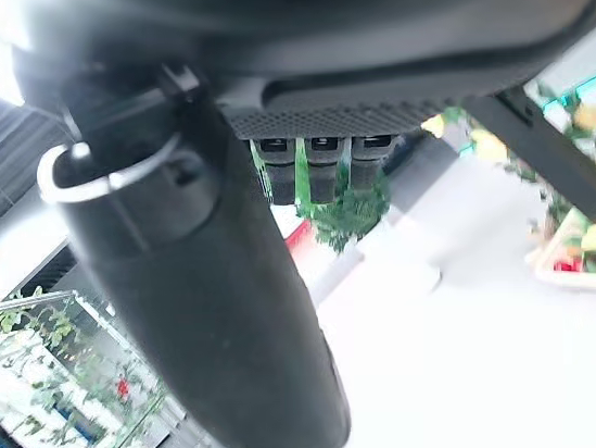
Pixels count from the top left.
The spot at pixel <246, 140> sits 14.5 cm from the camera.
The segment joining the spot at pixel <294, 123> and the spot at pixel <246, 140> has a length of 6.3 cm.
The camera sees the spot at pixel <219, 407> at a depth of 8.1 cm.
